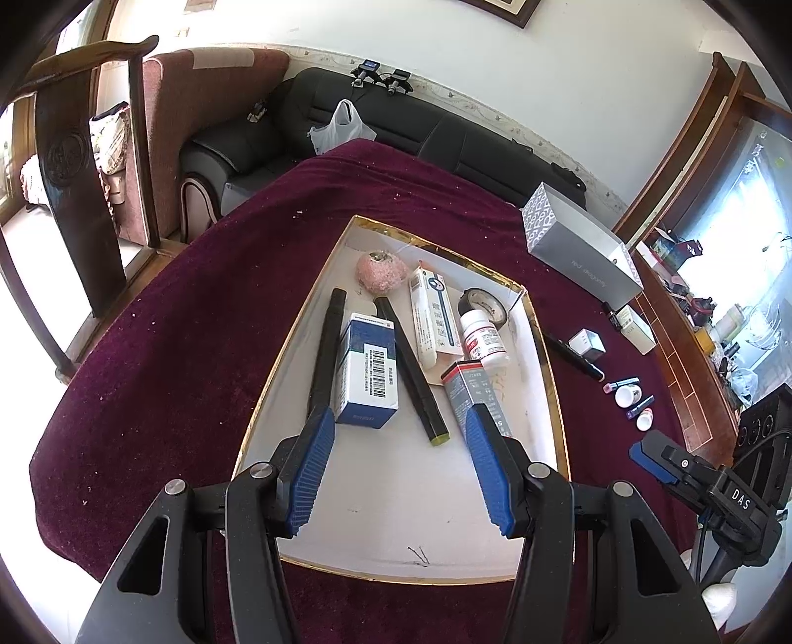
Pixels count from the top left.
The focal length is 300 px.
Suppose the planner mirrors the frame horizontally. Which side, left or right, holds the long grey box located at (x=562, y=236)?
left
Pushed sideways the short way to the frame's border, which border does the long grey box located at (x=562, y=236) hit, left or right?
right
